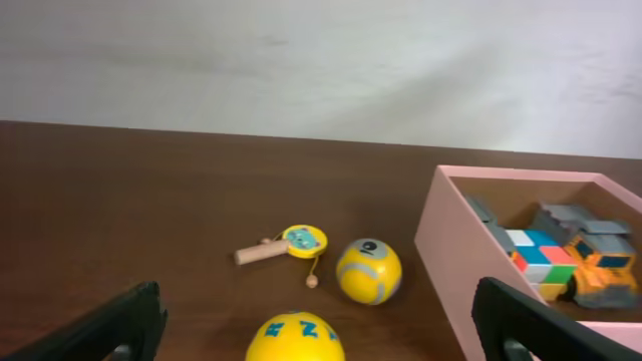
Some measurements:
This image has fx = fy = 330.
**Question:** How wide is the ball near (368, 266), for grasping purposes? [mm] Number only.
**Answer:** 55

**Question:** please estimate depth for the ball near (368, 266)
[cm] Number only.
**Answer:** 27.5

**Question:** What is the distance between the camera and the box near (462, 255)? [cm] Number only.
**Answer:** 27.8

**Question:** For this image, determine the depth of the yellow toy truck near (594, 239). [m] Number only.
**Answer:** 0.295

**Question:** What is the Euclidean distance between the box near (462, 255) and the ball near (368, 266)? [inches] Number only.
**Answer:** 3.2

